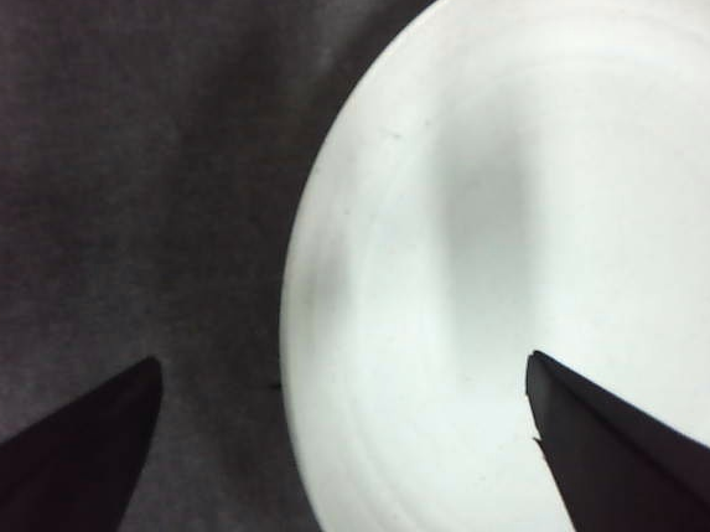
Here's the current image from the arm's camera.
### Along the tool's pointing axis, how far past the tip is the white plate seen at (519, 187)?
5.5 cm

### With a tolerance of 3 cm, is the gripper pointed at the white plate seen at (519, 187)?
no

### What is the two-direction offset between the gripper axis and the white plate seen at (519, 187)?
5.0 cm right and 2.6 cm up

